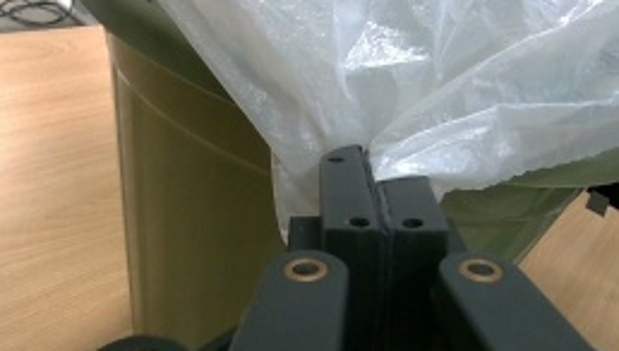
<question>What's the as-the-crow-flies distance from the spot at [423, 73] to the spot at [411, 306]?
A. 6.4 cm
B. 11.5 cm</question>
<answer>A.</answer>
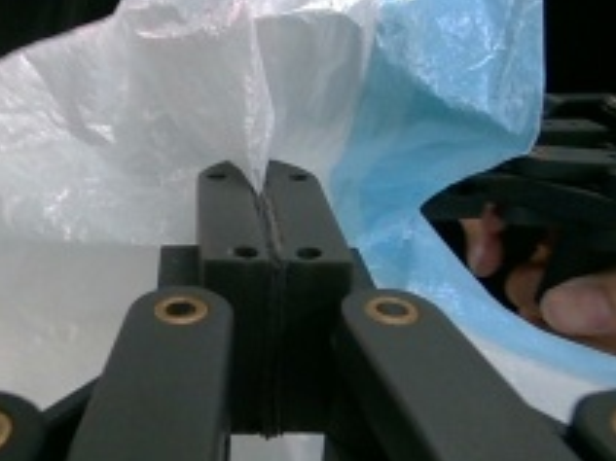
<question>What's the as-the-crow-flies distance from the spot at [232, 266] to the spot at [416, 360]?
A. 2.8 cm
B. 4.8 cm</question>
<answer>A.</answer>
